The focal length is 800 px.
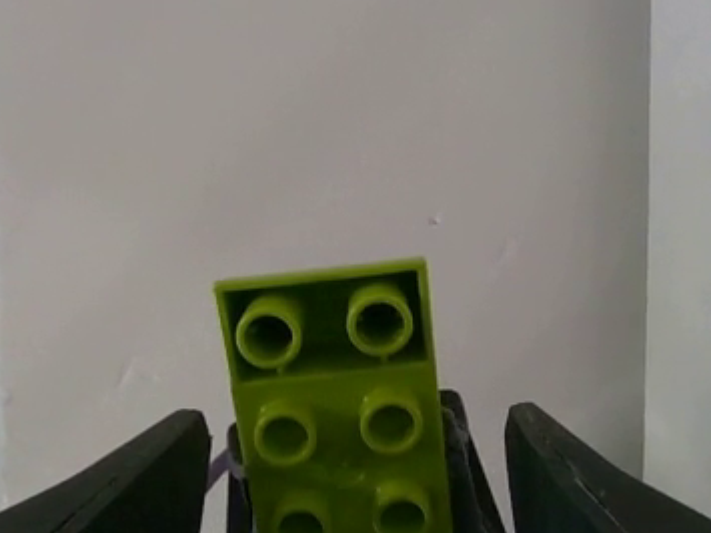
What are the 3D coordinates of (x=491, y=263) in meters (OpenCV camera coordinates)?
(0.119, -0.002, 0.690)

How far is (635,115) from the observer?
683 mm

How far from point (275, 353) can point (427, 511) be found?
0.037m

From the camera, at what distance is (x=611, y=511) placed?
8.8 cm

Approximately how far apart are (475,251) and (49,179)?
0.371 metres

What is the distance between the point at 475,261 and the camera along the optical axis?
27.16 inches

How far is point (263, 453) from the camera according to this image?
128mm

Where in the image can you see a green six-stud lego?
(333,357)

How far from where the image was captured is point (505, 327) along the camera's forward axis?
2.266ft

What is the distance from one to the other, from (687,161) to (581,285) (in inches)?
7.16

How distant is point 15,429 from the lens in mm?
693

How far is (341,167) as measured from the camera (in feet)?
2.263

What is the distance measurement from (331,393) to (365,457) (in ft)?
0.042

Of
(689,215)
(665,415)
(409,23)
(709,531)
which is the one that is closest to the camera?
(709,531)

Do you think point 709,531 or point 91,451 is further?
point 91,451

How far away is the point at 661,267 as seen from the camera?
0.584m

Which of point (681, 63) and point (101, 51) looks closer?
point (681, 63)

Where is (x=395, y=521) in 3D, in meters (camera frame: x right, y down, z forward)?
(0.007, 0.044, 0.133)
